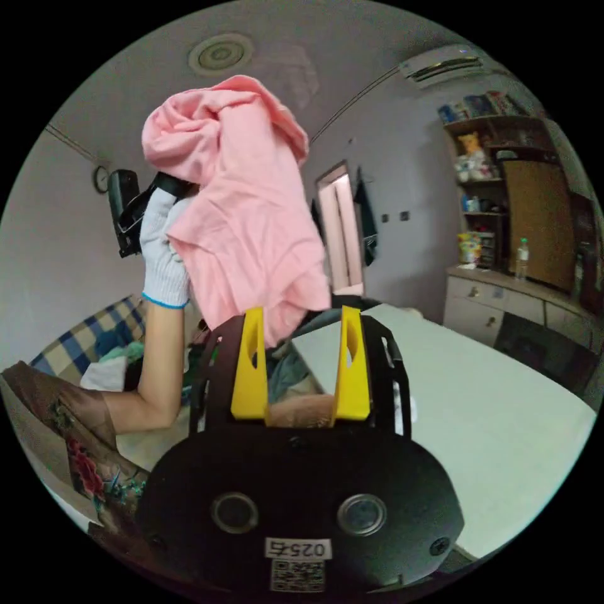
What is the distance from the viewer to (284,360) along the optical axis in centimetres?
80.7

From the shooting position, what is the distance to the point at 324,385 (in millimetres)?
466
